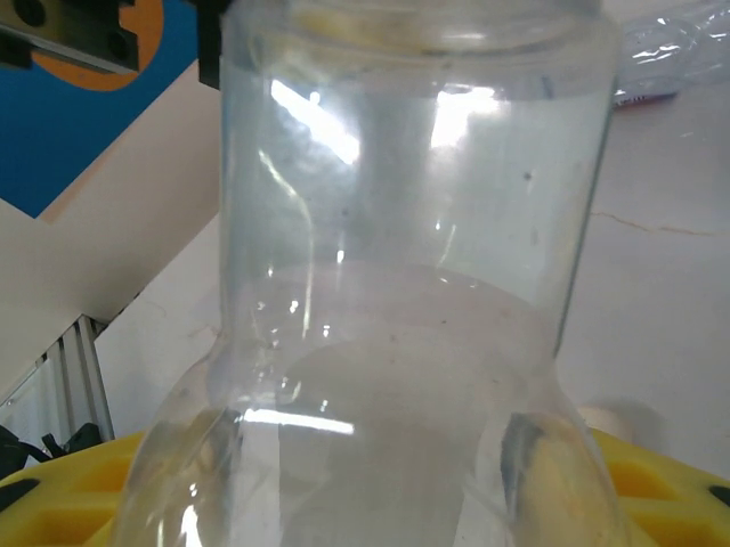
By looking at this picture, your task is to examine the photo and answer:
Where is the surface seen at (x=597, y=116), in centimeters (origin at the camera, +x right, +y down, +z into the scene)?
(18.0, -12.1, 34.2)

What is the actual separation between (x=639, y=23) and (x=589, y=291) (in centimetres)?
19.3

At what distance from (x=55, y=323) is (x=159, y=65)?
14.44 inches

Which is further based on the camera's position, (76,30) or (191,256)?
(191,256)

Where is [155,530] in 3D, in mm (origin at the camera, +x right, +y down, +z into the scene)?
(-28, 35, 61)

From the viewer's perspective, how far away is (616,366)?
0.809 ft

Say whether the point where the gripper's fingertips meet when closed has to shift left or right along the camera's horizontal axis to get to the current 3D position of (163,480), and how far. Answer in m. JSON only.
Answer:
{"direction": "left", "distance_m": 0.031}

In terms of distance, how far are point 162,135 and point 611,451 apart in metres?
0.619

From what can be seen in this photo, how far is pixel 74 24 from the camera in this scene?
0.101 meters

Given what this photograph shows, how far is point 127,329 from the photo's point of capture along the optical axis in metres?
0.536

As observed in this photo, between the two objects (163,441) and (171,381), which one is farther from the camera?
(171,381)

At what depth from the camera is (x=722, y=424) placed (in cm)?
21.0

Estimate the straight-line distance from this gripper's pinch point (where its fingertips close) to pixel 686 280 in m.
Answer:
0.243

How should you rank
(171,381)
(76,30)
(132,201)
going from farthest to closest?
(132,201), (171,381), (76,30)

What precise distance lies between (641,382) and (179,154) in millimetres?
575

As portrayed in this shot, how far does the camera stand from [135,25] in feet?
1.672

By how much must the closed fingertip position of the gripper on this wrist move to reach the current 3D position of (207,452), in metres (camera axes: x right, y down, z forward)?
(-0.029, -0.002, -0.015)

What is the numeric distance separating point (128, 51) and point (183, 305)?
42.4cm

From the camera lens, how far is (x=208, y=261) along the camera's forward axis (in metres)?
0.524

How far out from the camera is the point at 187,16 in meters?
0.536

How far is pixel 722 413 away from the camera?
21.2 centimetres

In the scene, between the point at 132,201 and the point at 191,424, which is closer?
the point at 191,424

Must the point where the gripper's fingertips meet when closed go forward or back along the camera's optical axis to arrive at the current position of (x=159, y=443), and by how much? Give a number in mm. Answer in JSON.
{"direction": "back", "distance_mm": 19}

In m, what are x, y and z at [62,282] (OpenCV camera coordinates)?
(-0.393, 0.011, 0.582)

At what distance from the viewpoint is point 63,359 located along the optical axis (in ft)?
1.889

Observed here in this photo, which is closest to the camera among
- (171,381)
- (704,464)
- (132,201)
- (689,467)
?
(689,467)

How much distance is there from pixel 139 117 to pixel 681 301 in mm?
586
